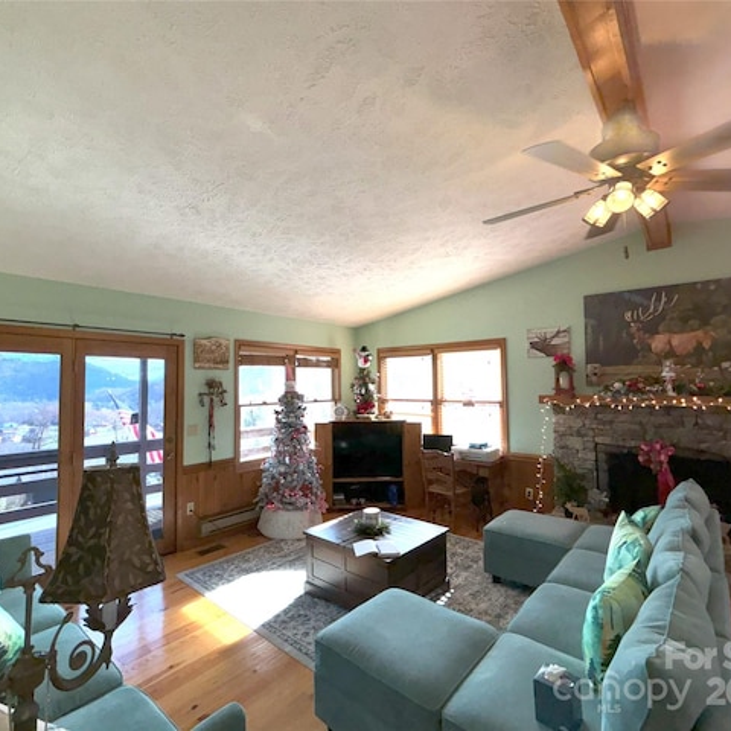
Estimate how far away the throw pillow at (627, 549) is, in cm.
200.6
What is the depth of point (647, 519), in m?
2.527
